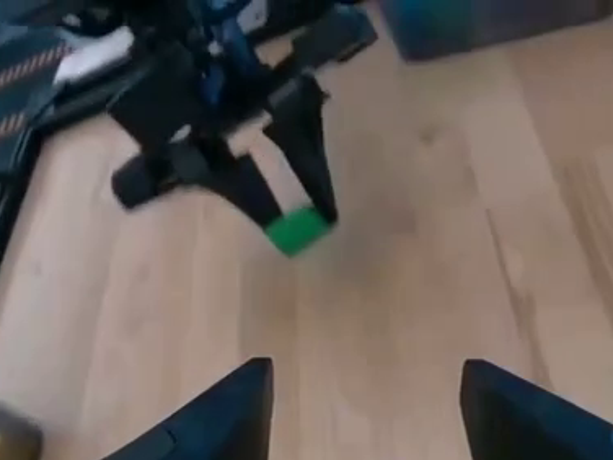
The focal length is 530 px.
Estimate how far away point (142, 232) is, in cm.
49.7
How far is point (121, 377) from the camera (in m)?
0.415
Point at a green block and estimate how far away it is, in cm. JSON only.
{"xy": [302, 227], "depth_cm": 32.6}
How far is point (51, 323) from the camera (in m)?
0.484
